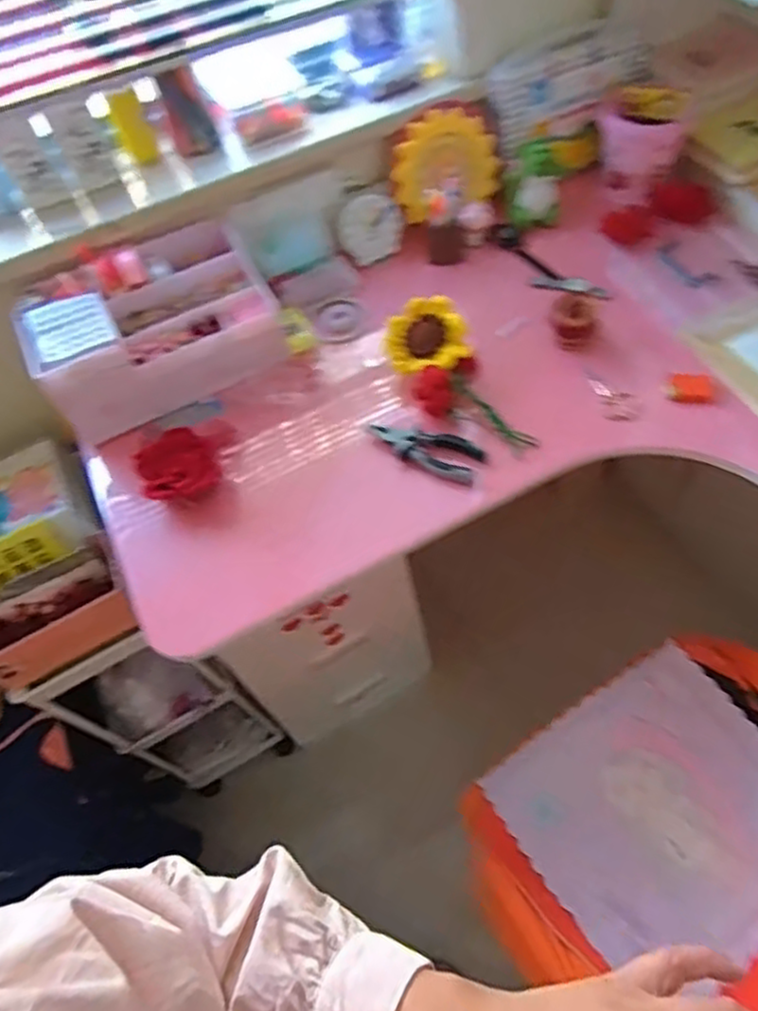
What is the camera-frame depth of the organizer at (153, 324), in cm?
91.4
